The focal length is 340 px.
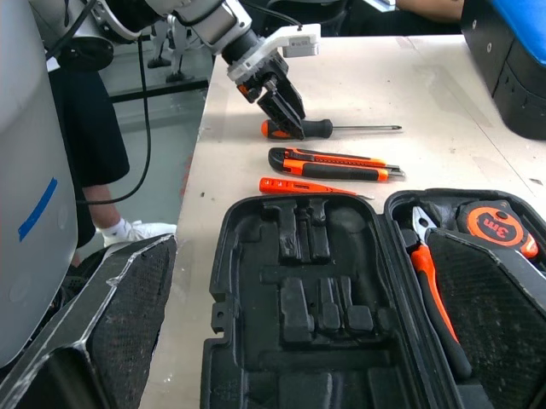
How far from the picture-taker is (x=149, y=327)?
3.14 inches

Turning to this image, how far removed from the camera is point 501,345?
0.222 feet

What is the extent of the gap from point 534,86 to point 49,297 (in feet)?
1.67

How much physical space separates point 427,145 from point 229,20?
0.27m

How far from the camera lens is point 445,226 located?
0.29m

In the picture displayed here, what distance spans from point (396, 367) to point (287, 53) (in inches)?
12.68

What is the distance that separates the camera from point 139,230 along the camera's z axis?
3.404 ft

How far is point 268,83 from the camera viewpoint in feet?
1.26

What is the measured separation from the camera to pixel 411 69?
53.6 centimetres

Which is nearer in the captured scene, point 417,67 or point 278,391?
point 278,391

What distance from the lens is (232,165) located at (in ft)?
1.28

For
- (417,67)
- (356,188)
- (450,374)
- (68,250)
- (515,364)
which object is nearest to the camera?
(515,364)

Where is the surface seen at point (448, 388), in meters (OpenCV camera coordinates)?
(0.109, 0.110, 0.199)

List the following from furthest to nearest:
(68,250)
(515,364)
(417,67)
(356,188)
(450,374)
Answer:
(417,67) > (356,188) > (68,250) > (450,374) > (515,364)

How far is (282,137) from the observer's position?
0.42 meters

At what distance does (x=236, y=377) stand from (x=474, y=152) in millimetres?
358

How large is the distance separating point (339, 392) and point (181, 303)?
136 mm

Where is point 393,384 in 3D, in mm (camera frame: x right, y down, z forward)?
(81, 115, 212)

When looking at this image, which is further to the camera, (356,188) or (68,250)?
(356,188)

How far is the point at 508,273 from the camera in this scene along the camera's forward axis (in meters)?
0.07

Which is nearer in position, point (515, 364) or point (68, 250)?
point (515, 364)

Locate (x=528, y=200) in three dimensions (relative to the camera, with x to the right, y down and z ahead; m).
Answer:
(0.259, -0.004, 0.327)

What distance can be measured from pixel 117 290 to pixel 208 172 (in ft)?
1.07
